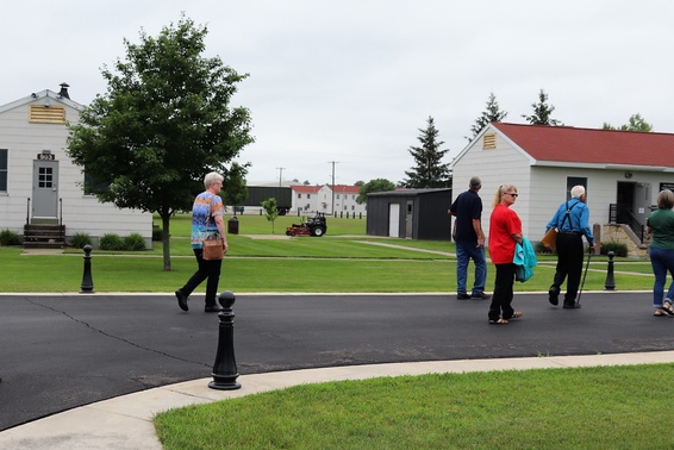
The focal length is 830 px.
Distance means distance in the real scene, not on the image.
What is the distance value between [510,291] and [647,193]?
24531 mm

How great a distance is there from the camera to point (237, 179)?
1999cm

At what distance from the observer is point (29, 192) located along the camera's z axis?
90.7ft

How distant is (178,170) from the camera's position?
761 inches

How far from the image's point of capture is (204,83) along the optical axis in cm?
1971

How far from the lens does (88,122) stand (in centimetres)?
1969

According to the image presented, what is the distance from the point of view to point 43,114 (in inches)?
1080

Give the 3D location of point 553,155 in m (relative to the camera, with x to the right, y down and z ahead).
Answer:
(8.24, -2.66, 32.26)

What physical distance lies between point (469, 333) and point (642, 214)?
2519 centimetres

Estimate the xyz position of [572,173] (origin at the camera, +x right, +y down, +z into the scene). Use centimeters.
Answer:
(900, -199, 3240)

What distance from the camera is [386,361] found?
8076 mm

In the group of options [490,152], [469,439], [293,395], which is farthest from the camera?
[490,152]

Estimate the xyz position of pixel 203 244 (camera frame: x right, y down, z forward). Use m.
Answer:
(-1.68, 0.25, 10.37)

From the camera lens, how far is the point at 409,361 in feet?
26.6

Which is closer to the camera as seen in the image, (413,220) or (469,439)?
(469,439)

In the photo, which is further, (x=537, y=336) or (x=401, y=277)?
(x=401, y=277)

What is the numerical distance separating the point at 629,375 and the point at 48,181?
79.0ft

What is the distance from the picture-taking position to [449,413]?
230 inches

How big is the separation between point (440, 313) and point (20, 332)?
5.72 metres

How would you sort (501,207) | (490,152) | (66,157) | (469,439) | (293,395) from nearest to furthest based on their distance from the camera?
1. (469,439)
2. (293,395)
3. (501,207)
4. (66,157)
5. (490,152)

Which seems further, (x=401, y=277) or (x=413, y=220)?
(x=413, y=220)

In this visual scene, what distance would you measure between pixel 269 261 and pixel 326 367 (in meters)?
16.9

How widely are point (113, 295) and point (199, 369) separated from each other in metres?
6.50
